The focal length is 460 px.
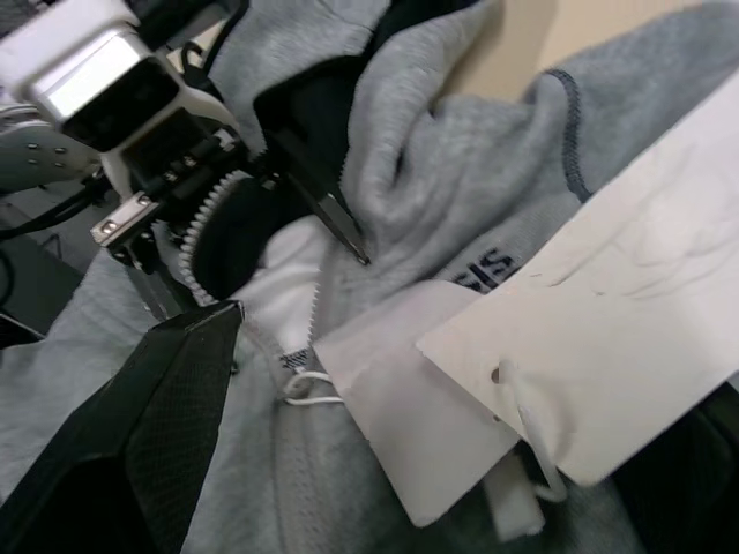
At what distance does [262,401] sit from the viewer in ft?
0.465

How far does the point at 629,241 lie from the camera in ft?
0.280

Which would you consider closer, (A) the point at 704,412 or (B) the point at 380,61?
(A) the point at 704,412

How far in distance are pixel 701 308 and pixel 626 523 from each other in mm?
39

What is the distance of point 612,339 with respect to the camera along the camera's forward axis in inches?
2.92

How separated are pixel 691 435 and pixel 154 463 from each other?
0.074m

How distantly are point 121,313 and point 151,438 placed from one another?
0.158 meters

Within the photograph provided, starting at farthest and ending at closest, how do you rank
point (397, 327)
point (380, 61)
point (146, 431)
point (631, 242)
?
point (380, 61) → point (397, 327) → point (631, 242) → point (146, 431)

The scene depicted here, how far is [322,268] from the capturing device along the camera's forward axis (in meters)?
0.179

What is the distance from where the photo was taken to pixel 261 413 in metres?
0.137

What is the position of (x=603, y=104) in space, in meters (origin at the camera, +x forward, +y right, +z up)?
(0.164, 0.087, 0.063)

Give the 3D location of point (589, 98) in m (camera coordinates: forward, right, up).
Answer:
(0.164, 0.082, 0.065)

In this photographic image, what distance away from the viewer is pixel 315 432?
0.126 meters

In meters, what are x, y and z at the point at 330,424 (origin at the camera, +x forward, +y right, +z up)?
(0.125, -0.009, -0.040)

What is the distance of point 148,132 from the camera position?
0.523 feet

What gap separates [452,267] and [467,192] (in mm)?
26

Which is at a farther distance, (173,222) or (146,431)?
(173,222)

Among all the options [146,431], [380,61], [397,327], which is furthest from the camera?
[380,61]

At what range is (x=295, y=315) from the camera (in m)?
0.174

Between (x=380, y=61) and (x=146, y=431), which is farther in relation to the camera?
(x=380, y=61)

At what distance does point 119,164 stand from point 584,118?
17.1 centimetres

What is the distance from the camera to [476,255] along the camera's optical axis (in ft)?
0.490
